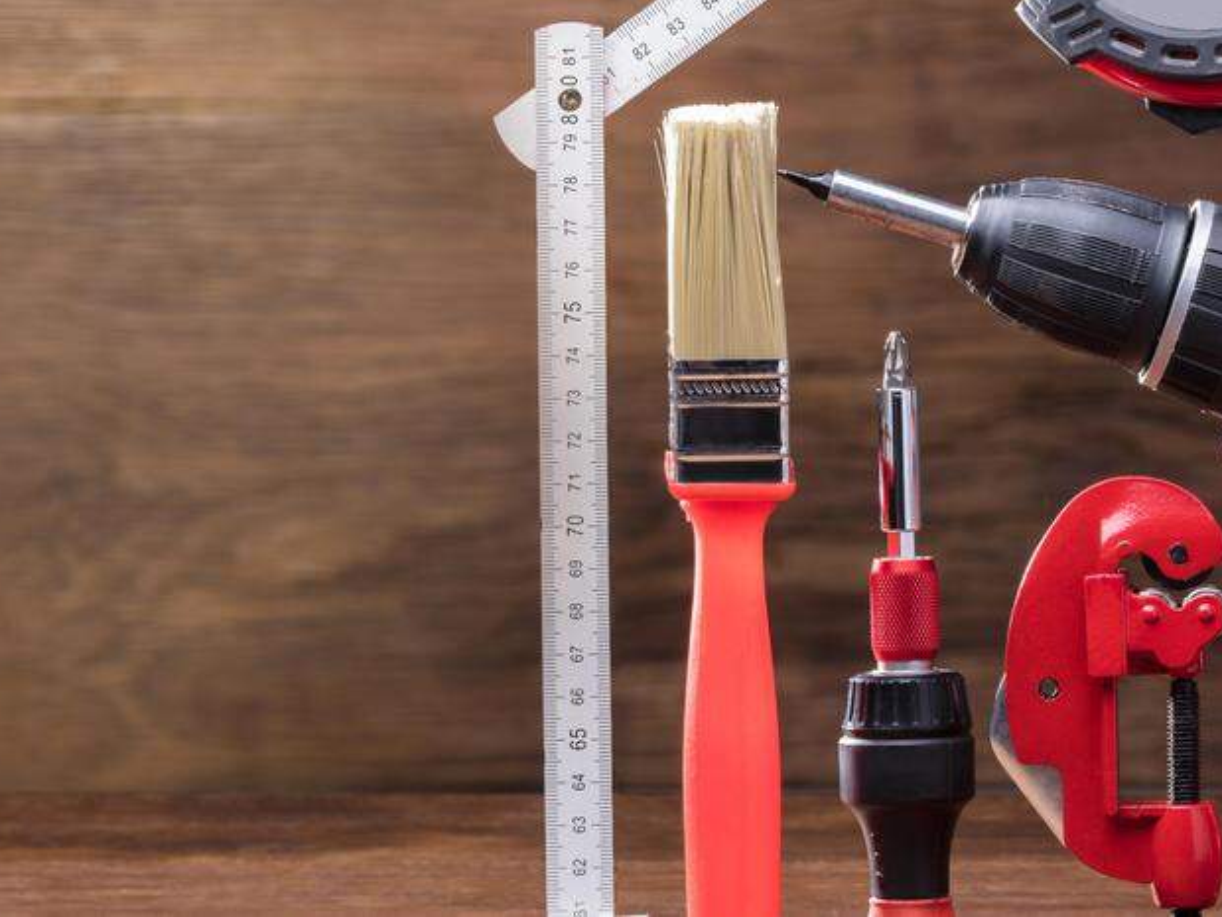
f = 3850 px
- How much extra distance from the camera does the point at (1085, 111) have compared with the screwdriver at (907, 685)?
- 0.33 m
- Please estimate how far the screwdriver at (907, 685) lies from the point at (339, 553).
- 0.40 m
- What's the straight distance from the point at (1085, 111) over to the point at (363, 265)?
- 0.24 m
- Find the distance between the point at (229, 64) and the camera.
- 1.23 m
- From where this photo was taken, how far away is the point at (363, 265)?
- 1.23 m
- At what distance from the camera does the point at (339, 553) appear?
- 1.24 m
